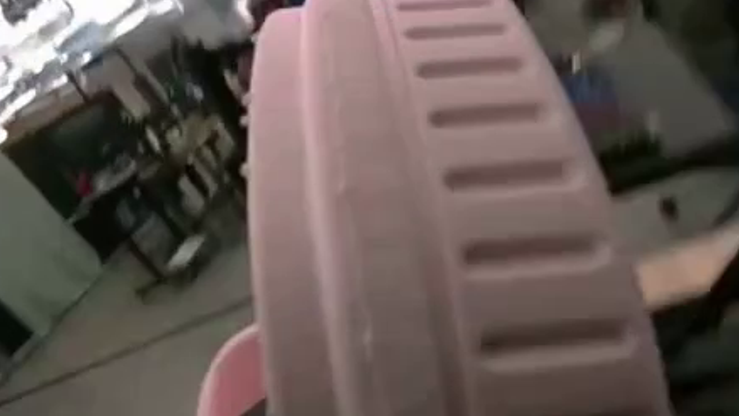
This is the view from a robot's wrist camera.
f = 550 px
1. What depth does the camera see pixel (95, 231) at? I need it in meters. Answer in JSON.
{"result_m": 5.612}
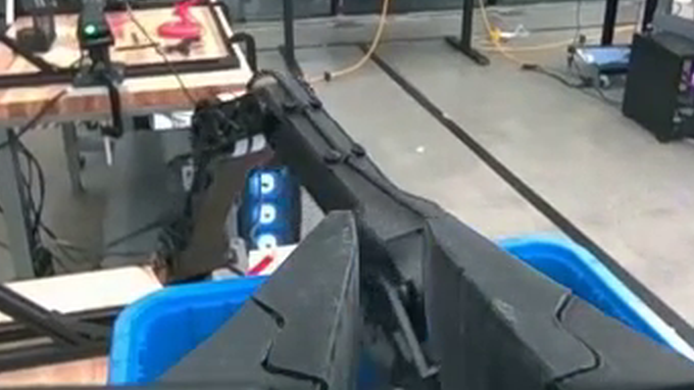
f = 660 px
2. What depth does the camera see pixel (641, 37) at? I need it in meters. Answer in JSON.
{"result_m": 3.753}
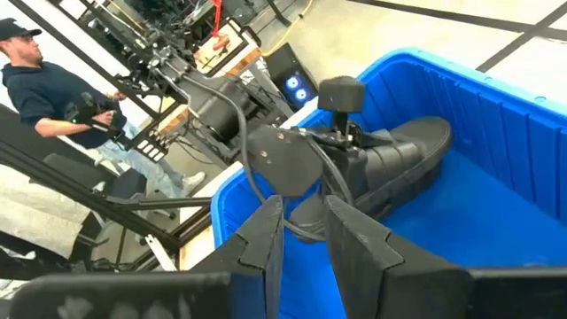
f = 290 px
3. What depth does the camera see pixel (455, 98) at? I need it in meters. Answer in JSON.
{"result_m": 0.413}
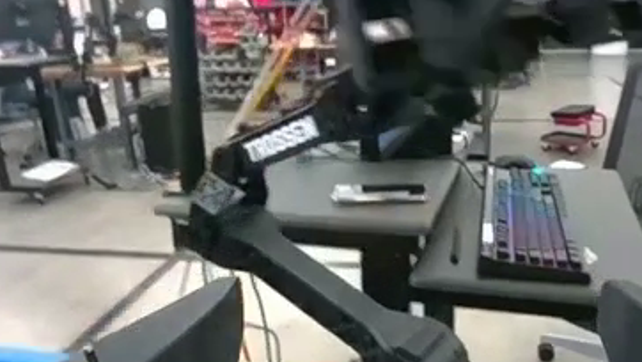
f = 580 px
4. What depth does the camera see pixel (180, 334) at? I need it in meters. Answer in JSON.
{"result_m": 0.080}
